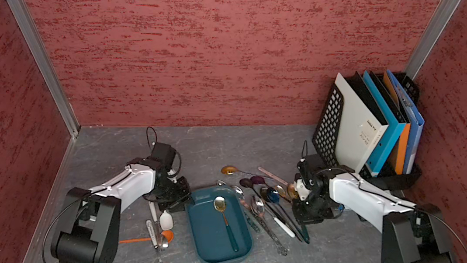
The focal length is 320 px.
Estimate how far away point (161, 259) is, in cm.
89.7
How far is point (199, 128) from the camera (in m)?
1.235
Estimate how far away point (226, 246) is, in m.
0.923
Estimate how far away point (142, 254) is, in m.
0.911
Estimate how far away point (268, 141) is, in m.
1.199
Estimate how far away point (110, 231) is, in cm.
51.5
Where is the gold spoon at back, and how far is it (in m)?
(231, 170), 1.113 m
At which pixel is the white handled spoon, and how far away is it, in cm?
(276, 219), 97.3 cm
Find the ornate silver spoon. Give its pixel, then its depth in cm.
(257, 204), 98.4 cm
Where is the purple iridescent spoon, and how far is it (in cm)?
(249, 183), 106.9 cm
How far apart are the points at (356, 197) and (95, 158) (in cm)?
88.4
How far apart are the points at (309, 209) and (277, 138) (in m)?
0.445
